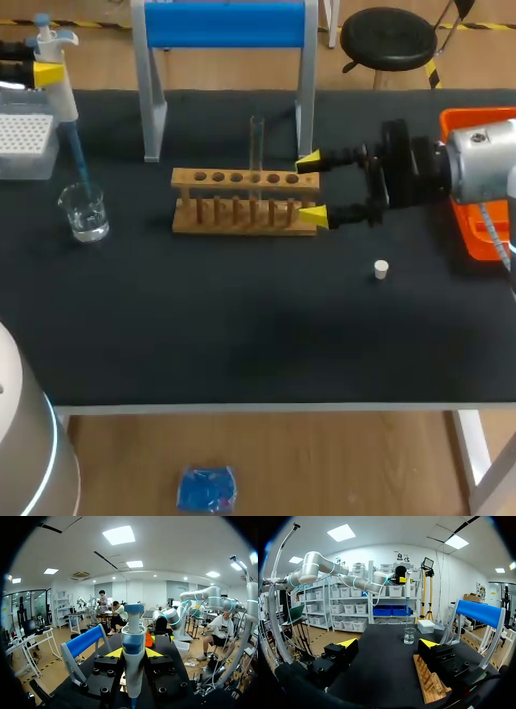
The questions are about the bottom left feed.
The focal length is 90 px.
Q: How far is the spot at 81,645 from where the picture was taken? Give it in meters. No need to be exact. Leave out the unit.
A: 0.3
Q: what depth is the spot at 200,658 at
Give it in meters. No need to be exact. Leave out the unit.
A: 1.2
Q: How far back from the lens is the spot at 67,587? Give it in meters. No need to be exact. Leave out the unit.
A: 3.7
Q: Determine whether the pipette @ 133,649 is located at a distance greater than 0.05 m from the camera.
A: Yes.
Q: Depth reading at the spot at 175,581? Give it in meters. No need to be exact. Leave out the unit.
A: 4.9
Q: Between the spot at 167,548 and the spot at 145,565, which is further from where the shot was taken?
A: spot at 145,565
